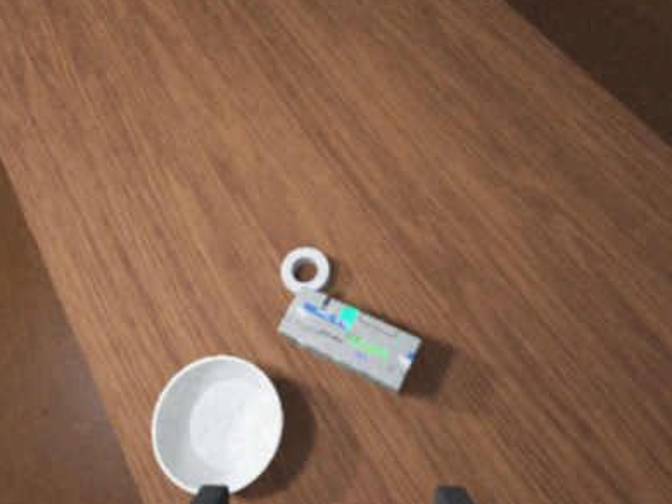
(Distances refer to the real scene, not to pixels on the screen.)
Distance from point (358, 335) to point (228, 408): 16.4 cm
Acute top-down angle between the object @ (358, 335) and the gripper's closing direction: 27 deg
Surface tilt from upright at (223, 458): 90 deg
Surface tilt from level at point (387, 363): 0 deg
